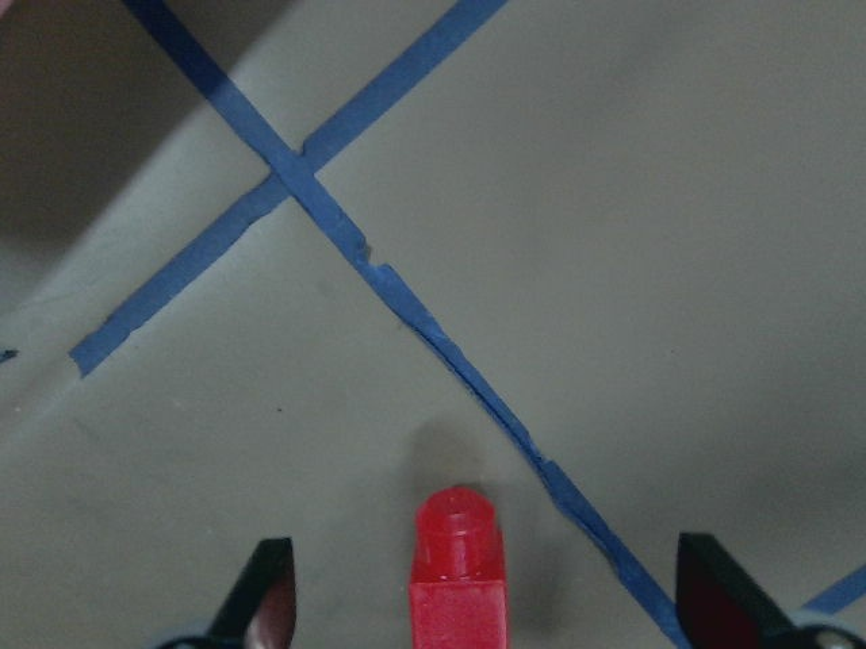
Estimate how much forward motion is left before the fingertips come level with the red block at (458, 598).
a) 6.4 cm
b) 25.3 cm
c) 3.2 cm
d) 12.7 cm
c)
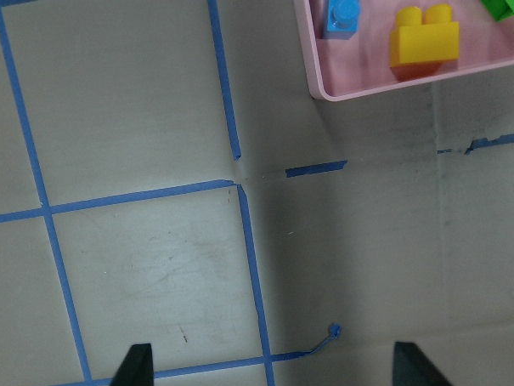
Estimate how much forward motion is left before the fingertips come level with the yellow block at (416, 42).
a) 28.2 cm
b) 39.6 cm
a)
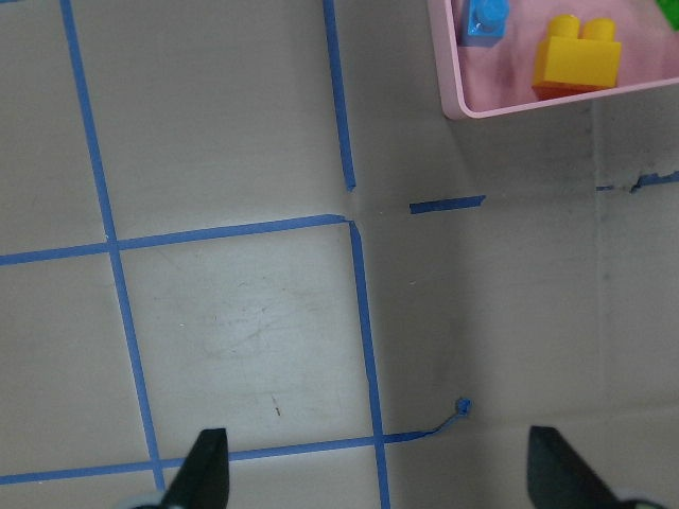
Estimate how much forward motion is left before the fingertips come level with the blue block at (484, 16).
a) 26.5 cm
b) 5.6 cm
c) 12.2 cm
a)
